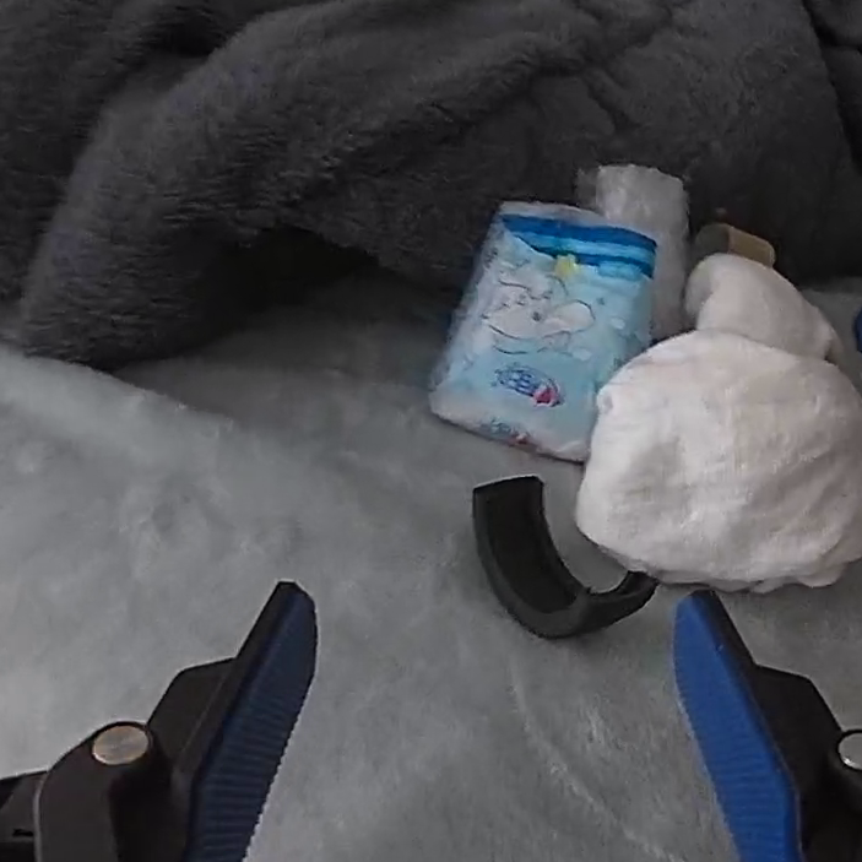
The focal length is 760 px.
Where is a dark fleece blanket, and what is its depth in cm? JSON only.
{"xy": [303, 112], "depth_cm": 20.0}
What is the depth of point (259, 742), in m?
0.087
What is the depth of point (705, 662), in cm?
10.0
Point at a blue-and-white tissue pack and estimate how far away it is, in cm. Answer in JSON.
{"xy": [553, 343], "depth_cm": 22.4}
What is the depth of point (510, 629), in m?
0.173
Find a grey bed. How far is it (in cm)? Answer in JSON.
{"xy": [375, 823], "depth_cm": 13.2}
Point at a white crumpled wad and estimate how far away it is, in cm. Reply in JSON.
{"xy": [730, 465], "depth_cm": 16.4}
